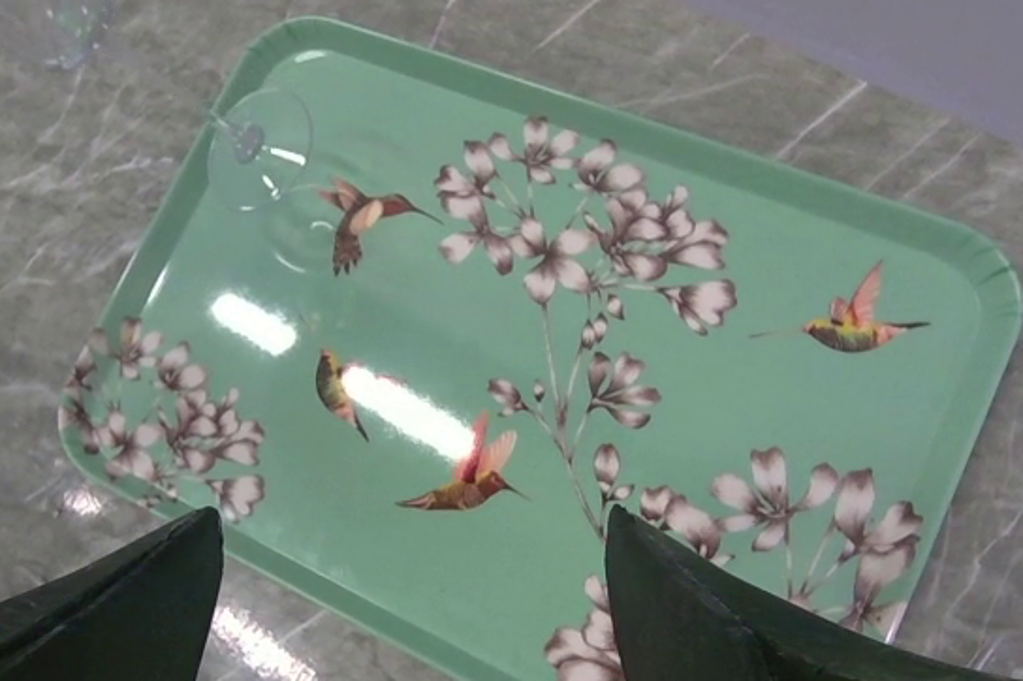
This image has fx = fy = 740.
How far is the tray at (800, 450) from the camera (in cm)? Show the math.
Physical size ≈ 44.9 cm
Edges: (155, 222), (926, 553)
Size in pixels = √((926 − 155)² + (553 − 222)²) = 839 px
Distance = focal length × physical size ÷ size in pixels = 740 × 44.9 ÷ 839 = 39.6 cm
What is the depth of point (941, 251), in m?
0.37
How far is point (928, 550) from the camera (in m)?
0.34
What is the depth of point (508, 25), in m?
0.44
